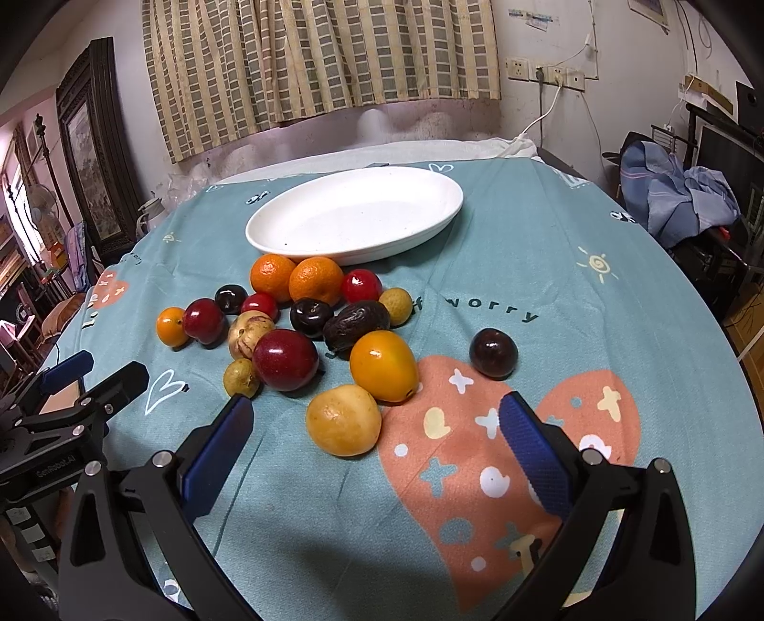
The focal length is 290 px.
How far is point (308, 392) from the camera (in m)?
0.18
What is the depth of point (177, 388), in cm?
19.4
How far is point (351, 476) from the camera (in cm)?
13.3
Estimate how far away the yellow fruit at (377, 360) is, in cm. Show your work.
Actual span ≈ 4.2 cm
Opposite edges: (355, 343), (416, 389)
Span in pixels = sqrt((416 - 355)^2 + (389 - 343)^2) = 76 px
Depth = focal length * actual span / span in pixels = 290 * 4.2 / 76 = 16.0 cm
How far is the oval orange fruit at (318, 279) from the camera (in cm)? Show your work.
Actual span ≈ 4.0 cm
Opposite edges: (290, 275), (341, 283)
Span in pixels = sqrt((341 - 290)^2 + (283 - 275)^2) = 52 px
Depth = focal length * actual span / span in pixels = 290 * 4.0 / 52 = 22.3 cm
